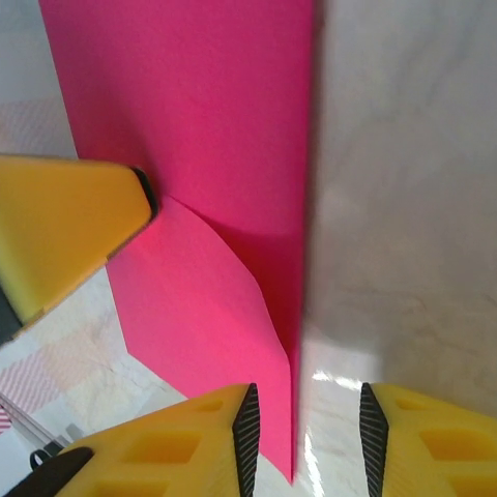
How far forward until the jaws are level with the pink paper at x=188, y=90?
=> 3.0 centimetres.
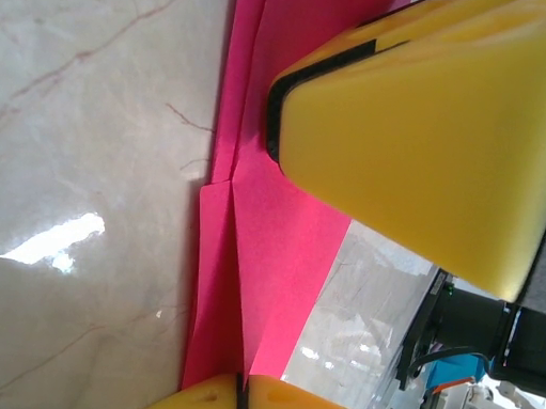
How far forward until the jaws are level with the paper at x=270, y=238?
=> 1.3 centimetres.
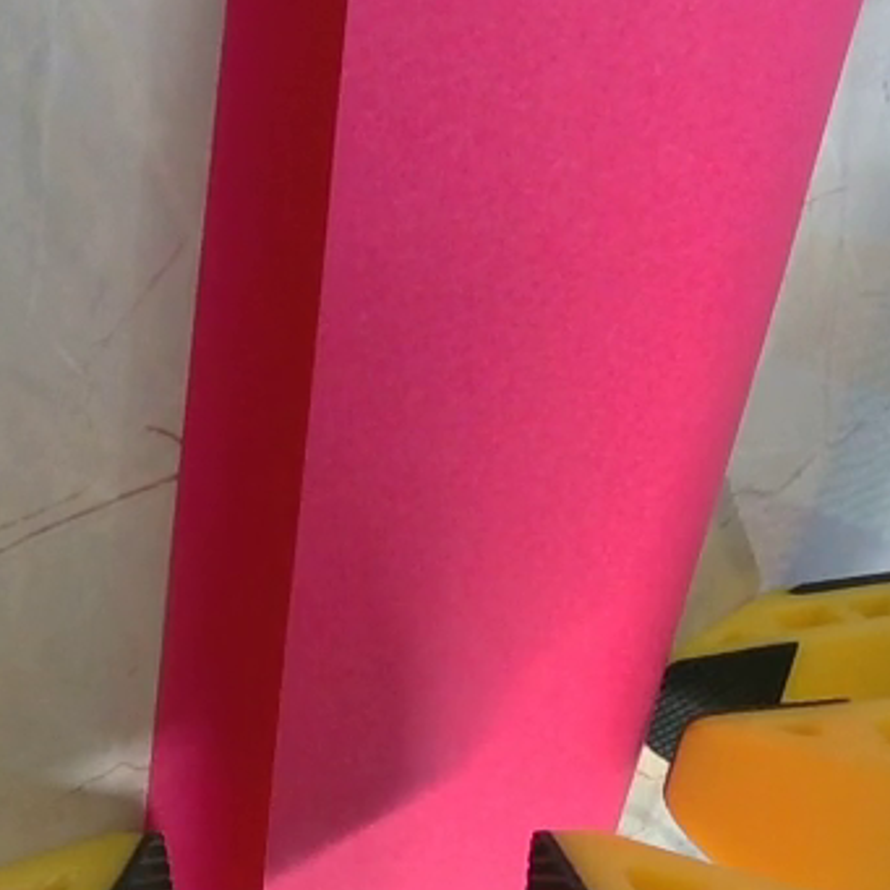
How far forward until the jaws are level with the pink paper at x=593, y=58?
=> 2.5 centimetres.
